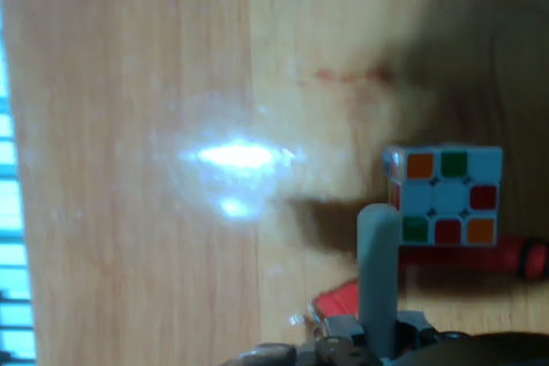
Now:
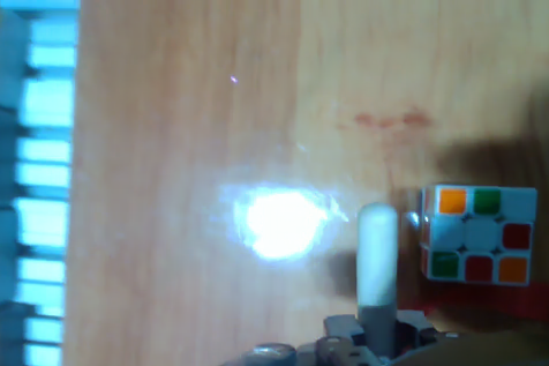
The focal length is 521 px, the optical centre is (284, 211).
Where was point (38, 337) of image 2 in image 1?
[9, 322]
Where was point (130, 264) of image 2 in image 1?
[94, 241]
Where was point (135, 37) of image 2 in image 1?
out of view
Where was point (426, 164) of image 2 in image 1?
[390, 120]
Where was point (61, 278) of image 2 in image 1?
[24, 261]
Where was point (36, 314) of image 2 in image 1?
[3, 299]
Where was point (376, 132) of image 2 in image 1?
[338, 88]
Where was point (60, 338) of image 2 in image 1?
[31, 322]
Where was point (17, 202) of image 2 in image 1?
out of view
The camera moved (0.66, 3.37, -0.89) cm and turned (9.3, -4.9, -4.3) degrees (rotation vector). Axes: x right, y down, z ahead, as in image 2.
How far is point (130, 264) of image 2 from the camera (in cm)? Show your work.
Same point in image 1: (94, 241)
Lens distortion: small
With the camera's turn undone = (94, 241) rotated by (-9.3, 4.9, 4.3) degrees = (135, 313)
Disparity in y = 313 − 264 = 49 px
Pixels from centre = 313 − 211 = 102 px
Depth = (focal length × move down − pixels from centre × move ahead) / disparity = (521 × 3.37 − 102 × (-0.89)) / 49 = (1755.77 − (-90.78)) / 49 = 1846.55 / 49 = 37.7 cm
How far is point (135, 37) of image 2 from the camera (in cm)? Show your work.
Same point in image 1: out of view, so can't triangulate
Estimated depth ≈ 37.9 cm
